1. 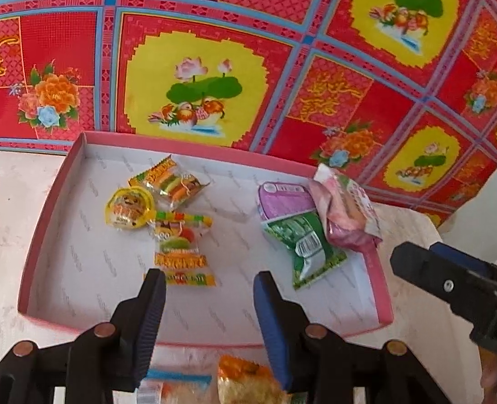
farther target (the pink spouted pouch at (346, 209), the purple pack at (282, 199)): the purple pack
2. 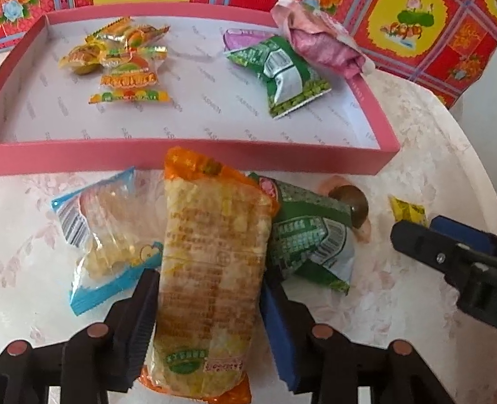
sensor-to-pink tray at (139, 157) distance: 134 mm
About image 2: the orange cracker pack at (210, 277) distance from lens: 99 mm
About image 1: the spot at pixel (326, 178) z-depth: 231 mm
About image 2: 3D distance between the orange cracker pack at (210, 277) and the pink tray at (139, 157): 74 mm
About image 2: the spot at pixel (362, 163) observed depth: 175 mm
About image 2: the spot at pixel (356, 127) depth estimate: 214 mm
